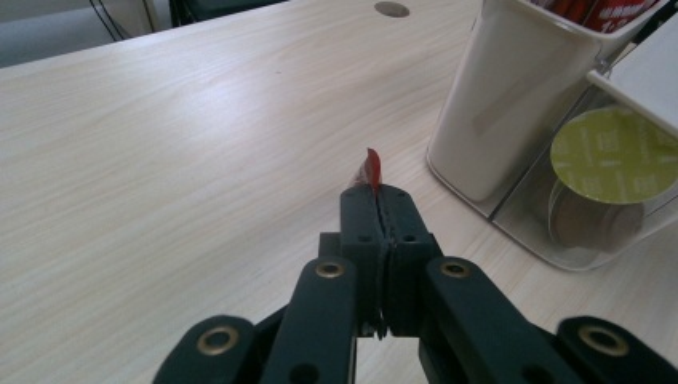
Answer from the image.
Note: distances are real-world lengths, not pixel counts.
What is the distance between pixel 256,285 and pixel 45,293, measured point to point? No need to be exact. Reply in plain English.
~11 centimetres
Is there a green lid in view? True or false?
True.
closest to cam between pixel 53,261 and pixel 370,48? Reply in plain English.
Pixel 53,261, it seems.
